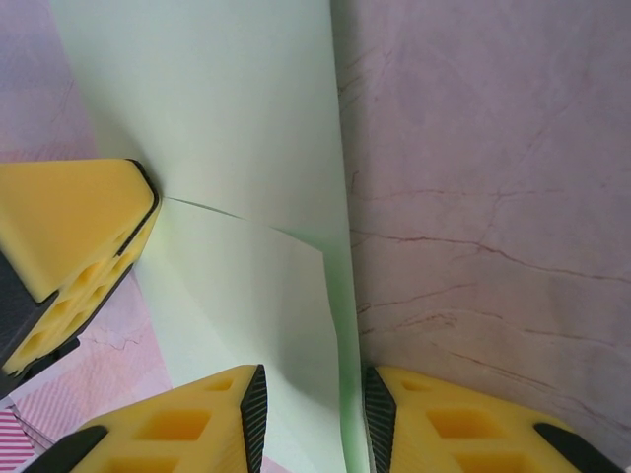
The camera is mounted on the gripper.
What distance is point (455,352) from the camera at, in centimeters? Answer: ~7.5 centimeters.
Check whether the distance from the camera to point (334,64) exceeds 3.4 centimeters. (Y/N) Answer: Y.
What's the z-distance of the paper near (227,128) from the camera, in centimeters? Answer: ~8.7 centimeters.
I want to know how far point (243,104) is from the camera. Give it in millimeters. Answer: ~82 millimeters.
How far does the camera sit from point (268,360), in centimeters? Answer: ~11.2 centimeters.
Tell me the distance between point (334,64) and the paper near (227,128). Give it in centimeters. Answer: ~3.1 centimeters.
